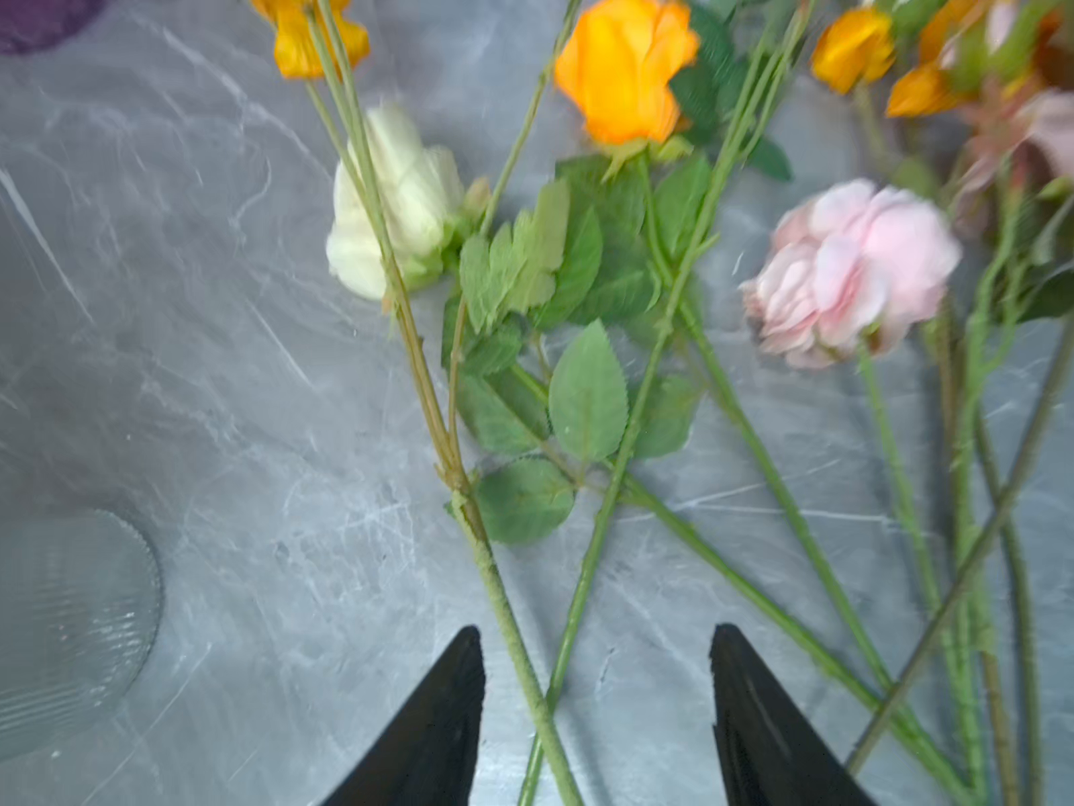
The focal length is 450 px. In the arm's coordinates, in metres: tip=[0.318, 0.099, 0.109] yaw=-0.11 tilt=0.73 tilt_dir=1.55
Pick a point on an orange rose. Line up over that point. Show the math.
Orange rose: at (633, 43)
Going straight down, the gripper lands at: (610, 583)
Error right in the picture ≈ 0.014 m
Error up in the picture ≈ 0.212 m
Picture right, in the arm's axes = (cos(yaw), sin(yaw)) = (cos(-0.11), sin(-0.11)) = (0.994, -0.110)
Picture up, in the arm's axes = (-sin(yaw), cos(yaw)) = (0.110, 0.994)
Move = error right · picture right + error up · picture up = 0.014 · (0.994, -0.110) + 0.212 · (0.110, 0.994) = (0.037, 0.209) m
New position = tip + move = (0.318, 0.099) + (0.037, 0.209) = (0.355, 0.308) m
Length of the move = √(0.037² + 0.209²) = 0.212 m
Lined up before the move (within 0.02 m)? 0.212 ≥ 0.02, so no
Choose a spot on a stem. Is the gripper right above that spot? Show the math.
Stem: at (1044, 398)
Going straight down, the gripper lands at: (610, 583)
Error right in the picture ≈ 0.187 m
Error up in the picture ≈ 0.070 m
Picture right, in the arm's axes = (cos(yaw), sin(yaw)) = (cos(-0.11), sin(-0.11)) = (0.994, -0.110)
Picture up, in the arm's axes = (-sin(yaw), cos(yaw)) = (0.110, 0.994)
Move = error right · picture right + error up · picture up = 0.187 · (0.994, -0.110) + 0.070 · (0.110, 0.994) = (0.194, 0.049) m
New position = tip + move = (0.318, 0.099) + (0.194, 0.049) = (0.512, 0.148) m
Length of the move = √(0.194² + 0.049²) = 0.200 m
Lined up (within 0.02 m)? 0.200 ≥ 0.02, so no
